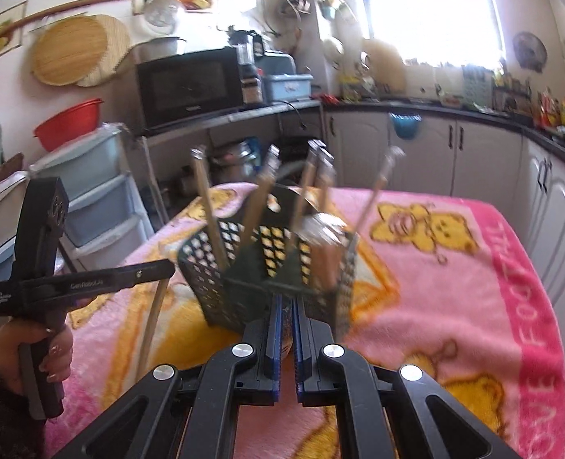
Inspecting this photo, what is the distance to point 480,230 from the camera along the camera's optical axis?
38.5cm

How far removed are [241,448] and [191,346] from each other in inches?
5.77

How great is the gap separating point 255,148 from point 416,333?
3.724 ft

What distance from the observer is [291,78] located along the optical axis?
1.274 metres

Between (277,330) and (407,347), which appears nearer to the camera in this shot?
(277,330)

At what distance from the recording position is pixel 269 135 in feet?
5.575

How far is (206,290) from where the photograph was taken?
263mm

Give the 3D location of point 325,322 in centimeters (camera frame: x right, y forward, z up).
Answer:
(3.6, 19.8, -7.7)

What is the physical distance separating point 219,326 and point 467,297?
0.334 meters

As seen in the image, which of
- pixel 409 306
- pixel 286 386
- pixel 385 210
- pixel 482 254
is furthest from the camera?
pixel 385 210

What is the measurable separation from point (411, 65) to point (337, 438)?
213.6 cm

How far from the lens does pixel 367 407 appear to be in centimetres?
5.1

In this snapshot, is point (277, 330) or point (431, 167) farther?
point (431, 167)

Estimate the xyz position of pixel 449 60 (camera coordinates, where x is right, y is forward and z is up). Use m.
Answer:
(1.209, 1.227, 1.264)

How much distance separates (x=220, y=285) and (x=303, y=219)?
0.103 m

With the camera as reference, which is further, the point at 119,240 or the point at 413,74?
the point at 413,74

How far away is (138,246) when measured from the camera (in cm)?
83.4

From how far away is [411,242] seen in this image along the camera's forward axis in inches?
15.44

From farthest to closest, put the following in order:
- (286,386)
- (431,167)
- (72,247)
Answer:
(431,167), (72,247), (286,386)

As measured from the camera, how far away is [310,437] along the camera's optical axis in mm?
167

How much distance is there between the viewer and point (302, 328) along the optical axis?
9.4 centimetres

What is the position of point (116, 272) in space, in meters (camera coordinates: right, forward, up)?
(-0.125, 0.157, -0.031)
